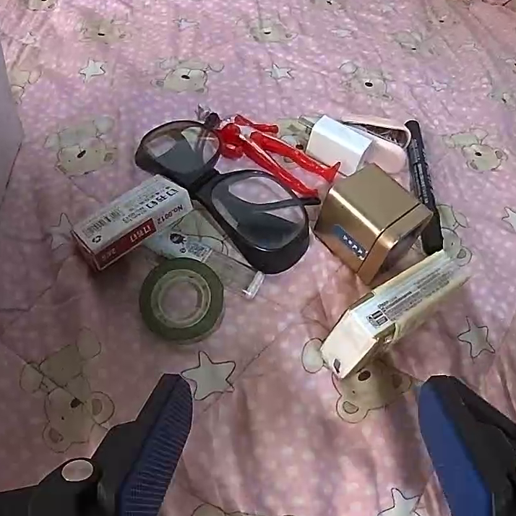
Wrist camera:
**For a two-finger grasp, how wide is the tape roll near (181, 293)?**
4.6cm.

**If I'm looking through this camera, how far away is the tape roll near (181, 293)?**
23.6cm.

